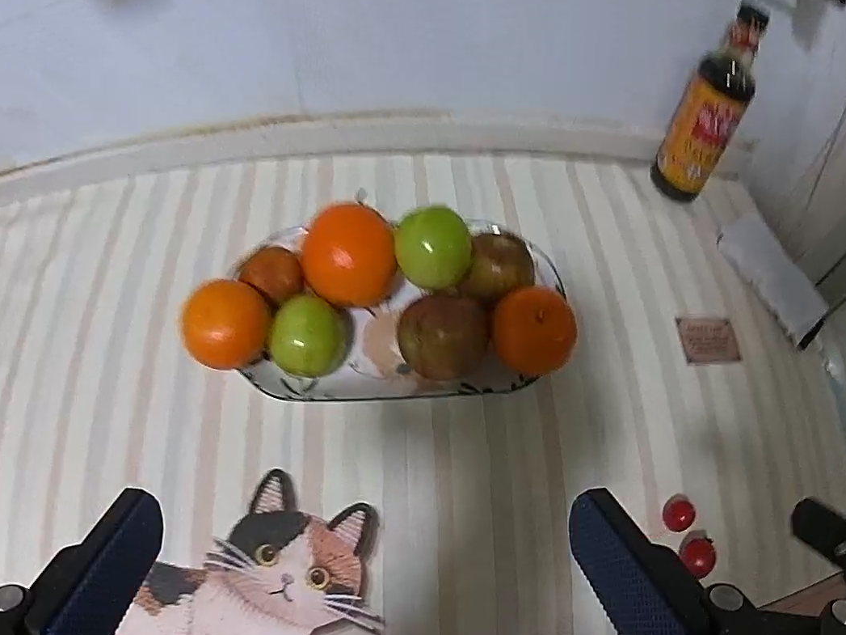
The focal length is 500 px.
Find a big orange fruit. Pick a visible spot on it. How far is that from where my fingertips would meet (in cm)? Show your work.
Where the fingertips would meet: pixel (363, 475), depth: about 13.1 cm
Big orange fruit: pixel (349, 251), depth: about 34.7 cm
Ahead = object depth - fingertip depth = 34.7 - 13.1 = 21.6 cm
Right of the fingertips: about -1.0 cm
Down from the fingertips: about -10.2 cm
Straight-line distance = sqrt(ahead^2 + right^2 + down^2) = sqrt(21.6^2 + (-1.0)^2 + (-10.2)^2) = 23.9 cm
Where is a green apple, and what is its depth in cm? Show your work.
Location: (434, 243)
Opposite edges: (433, 205), (433, 289)
Apparent span = 289 - 205 = 84 px
Real span: about 5.9 cm
Depth = focal length * real span / apparent span = 500 * 5.9 / 84 = 35.1 cm
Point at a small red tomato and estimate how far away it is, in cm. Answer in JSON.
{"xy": [699, 551], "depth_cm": 28.9}
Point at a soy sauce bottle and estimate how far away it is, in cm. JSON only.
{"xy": [717, 98], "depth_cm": 33.4}
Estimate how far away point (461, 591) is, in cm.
30.9
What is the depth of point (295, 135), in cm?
47.1
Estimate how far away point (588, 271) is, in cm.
42.1
